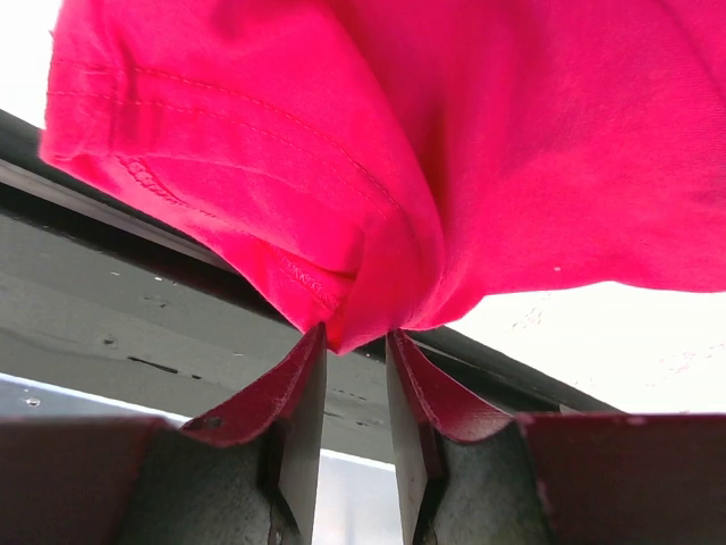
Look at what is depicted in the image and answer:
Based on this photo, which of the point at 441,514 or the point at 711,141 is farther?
the point at 711,141

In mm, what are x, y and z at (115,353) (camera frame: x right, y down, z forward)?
(-112, 37, 201)

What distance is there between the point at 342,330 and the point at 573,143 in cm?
9.1

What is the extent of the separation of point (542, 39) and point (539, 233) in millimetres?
66

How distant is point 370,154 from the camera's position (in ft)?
0.375

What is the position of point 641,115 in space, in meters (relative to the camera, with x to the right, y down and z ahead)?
(0.069, -0.039, 0.108)

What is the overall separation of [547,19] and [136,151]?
0.093 metres

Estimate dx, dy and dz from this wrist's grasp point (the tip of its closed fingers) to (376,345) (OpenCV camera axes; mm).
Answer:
(9, 14, 62)

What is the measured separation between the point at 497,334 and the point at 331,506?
0.309 m

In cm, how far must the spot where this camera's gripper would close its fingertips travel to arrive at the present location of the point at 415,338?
7.0

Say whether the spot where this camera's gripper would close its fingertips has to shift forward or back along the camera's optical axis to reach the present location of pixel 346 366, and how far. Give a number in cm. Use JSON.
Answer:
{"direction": "forward", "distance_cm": 7.1}

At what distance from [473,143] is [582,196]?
45mm

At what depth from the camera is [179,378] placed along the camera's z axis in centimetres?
21.9

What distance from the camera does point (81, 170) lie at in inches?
4.68

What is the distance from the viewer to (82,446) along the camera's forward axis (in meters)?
0.033

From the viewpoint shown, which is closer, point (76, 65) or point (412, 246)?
point (76, 65)

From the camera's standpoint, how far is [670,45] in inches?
3.78

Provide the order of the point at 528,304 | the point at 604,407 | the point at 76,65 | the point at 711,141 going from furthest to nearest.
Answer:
1. the point at 604,407
2. the point at 528,304
3. the point at 711,141
4. the point at 76,65

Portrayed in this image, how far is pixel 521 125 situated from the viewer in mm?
110

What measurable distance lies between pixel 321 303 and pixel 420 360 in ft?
0.184

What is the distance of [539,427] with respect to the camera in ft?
0.110

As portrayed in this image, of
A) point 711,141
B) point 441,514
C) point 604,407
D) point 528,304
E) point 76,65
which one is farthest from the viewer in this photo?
point 604,407

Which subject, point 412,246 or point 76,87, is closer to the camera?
point 76,87

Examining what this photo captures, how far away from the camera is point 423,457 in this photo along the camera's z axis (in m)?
0.065

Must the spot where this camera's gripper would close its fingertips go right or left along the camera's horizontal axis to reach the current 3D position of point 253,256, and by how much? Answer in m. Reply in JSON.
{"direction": "left", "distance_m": 0.035}

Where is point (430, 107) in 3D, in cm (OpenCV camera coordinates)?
(1.7, -4.1, 10.9)

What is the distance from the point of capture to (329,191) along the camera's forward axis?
124 mm
